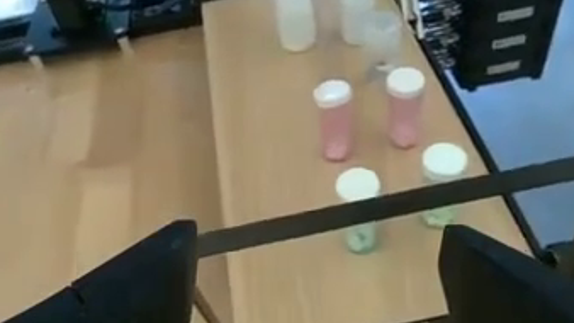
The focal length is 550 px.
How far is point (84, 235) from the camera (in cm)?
47.8
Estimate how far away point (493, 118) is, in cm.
162.8
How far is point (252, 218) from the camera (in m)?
0.406
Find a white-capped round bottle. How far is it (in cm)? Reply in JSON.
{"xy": [442, 157], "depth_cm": 33.8}
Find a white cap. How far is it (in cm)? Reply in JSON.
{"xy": [359, 182], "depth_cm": 33.5}
